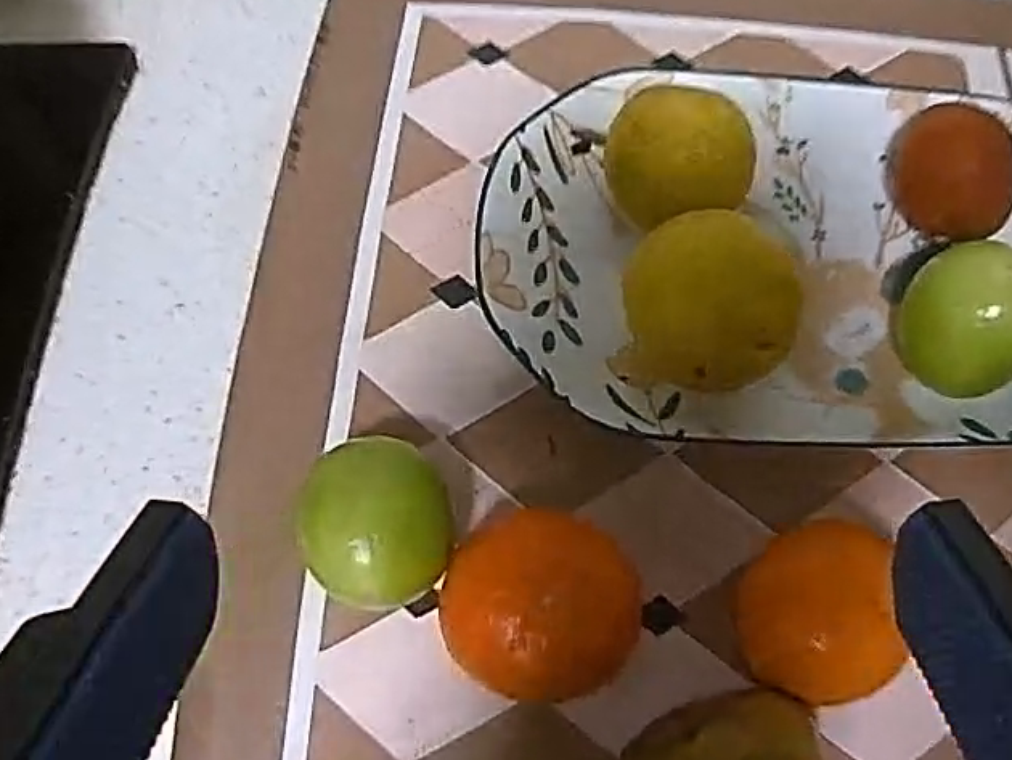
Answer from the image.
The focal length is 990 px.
In this photo, the way the green fruit at (x=368, y=521) must go, left or right, to reach the patterned plate at (x=546, y=230) is right.
direction to move the orange at (x=538, y=608) to reach the green fruit at (x=368, y=521), left or right: left
In this shot, the vertical image direction of the patterned plate at (x=546, y=230) with respect to the orange at (x=538, y=608) is up.
